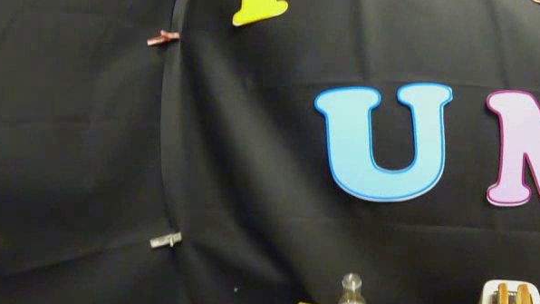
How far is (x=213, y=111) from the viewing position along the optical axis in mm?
873

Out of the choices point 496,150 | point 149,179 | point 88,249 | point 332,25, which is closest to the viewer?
point 496,150

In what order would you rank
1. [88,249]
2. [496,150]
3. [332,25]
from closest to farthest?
[496,150] < [88,249] < [332,25]

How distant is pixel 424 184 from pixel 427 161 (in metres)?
0.061

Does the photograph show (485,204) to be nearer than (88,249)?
Yes

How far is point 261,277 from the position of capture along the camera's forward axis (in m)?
0.780

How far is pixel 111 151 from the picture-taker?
2.464ft

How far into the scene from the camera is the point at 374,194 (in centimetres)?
65.3

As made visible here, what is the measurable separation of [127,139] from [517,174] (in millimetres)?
1039

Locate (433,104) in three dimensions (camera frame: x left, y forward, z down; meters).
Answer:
(-0.373, 0.597, -0.141)

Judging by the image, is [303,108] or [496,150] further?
[303,108]

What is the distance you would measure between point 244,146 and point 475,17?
0.755 m

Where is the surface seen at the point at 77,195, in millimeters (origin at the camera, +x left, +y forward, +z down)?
(515, 636, 98)

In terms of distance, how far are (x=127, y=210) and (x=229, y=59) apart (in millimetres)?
598

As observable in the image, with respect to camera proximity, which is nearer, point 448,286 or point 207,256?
point 448,286

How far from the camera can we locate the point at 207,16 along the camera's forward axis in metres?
0.943

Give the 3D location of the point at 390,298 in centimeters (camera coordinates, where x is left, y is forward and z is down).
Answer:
(-29.7, 60.1, 41.8)

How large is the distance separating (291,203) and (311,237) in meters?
0.113

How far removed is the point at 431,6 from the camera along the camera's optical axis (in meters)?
0.600

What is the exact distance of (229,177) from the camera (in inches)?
33.39

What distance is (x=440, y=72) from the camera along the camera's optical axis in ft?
1.935

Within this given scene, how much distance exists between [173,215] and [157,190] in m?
0.106

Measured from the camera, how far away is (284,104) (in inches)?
31.23
